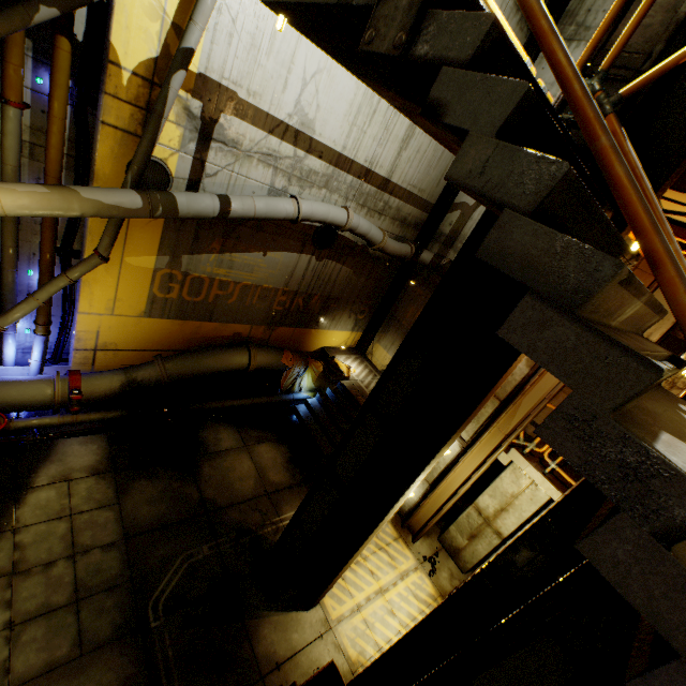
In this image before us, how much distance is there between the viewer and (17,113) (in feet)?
18.0

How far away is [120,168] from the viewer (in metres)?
6.60

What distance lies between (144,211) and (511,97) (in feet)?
21.2

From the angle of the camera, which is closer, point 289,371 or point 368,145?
point 368,145

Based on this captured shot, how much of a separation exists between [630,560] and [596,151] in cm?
159

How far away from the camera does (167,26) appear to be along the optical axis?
578cm

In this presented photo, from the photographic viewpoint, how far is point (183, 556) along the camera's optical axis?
21.4ft

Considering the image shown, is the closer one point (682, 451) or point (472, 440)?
point (682, 451)

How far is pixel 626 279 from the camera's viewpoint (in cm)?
137

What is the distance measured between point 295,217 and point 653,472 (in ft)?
25.6

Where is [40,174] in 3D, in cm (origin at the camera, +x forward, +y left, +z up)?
(637, 562, 313)

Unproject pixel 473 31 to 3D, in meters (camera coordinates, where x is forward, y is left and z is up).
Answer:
(1.70, -0.65, 1.55)

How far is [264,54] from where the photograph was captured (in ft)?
22.0

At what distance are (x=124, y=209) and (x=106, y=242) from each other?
131 cm

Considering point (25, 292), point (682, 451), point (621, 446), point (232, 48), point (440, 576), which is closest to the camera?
point (621, 446)

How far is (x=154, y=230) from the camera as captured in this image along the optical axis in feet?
24.9

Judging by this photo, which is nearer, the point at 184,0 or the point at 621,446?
the point at 621,446

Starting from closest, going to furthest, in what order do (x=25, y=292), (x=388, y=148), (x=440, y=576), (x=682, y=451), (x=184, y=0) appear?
(x=682, y=451), (x=184, y=0), (x=25, y=292), (x=440, y=576), (x=388, y=148)

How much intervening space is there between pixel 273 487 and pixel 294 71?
9442mm

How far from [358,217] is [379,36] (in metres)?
7.06

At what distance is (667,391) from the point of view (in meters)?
2.51

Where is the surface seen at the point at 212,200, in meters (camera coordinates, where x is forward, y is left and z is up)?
(6.77, 2.57, 2.80)

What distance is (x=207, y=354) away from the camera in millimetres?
9188
